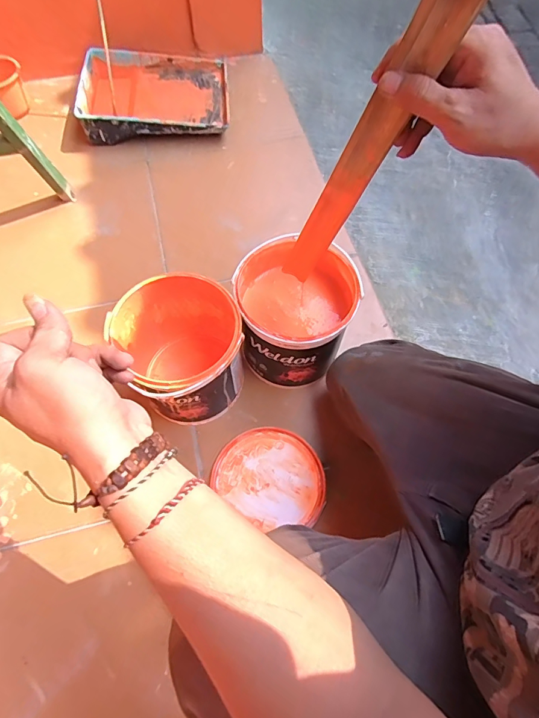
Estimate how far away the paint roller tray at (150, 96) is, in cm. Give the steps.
Opposite edges: (73, 101), (228, 101)
True size ≈ 38.8 cm
Apparent size = 228 − 73 = 155 px
Focal length ≈ 390 px
Distance = focal length × true size ÷ apparent size = 390 × 38.8 ÷ 155 = 97.6 cm
